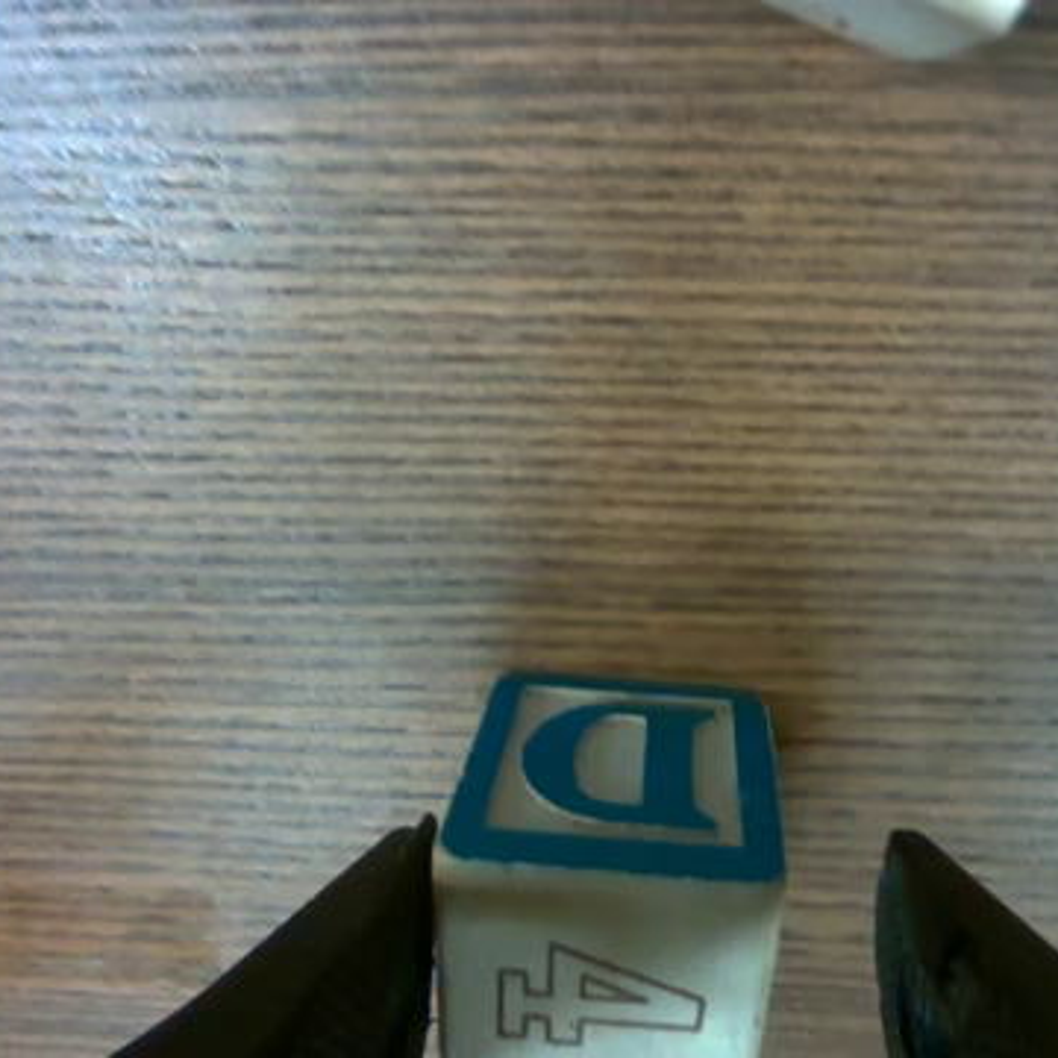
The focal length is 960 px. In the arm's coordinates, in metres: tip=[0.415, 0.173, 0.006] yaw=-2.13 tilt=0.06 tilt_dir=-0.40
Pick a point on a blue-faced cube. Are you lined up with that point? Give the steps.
Blue-faced cube: at (612, 841)
Spot straight below the gripper: (656, 875)
Offset right in the image ≈ -0.004 m
Offset up in the image ≈ 0.012 m
Image right, in the arm's axes = (cos(yaw), sin(yaw)) = (cos(-2.13), sin(-2.13)) = (-0.531, -0.848)
Image up, in the arm's axes = (-sin(yaw), cos(yaw)) = (0.848, -0.531)
Move = offset right × image right + offset up × image up = -0.004 × (-0.531, -0.848) + 0.012 × (0.848, -0.531) = (0.012, -0.003) m
Target = tip + move = (0.415, 0.173) + (0.012, -0.003) = (0.427, 0.170) m
Length of the move = √(0.012² + (-0.003)²) = 0.012 m
Lined up (within 0.02 m)? 0.012 < 0.02, so yes
